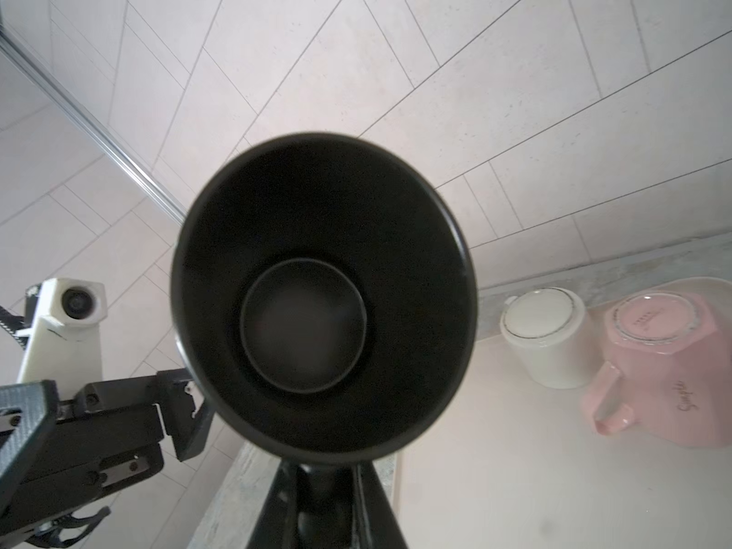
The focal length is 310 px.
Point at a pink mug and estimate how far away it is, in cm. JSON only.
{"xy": [676, 355], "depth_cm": 22.6}
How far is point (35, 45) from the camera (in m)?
0.643
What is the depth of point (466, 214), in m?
0.496
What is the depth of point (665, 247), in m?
0.400
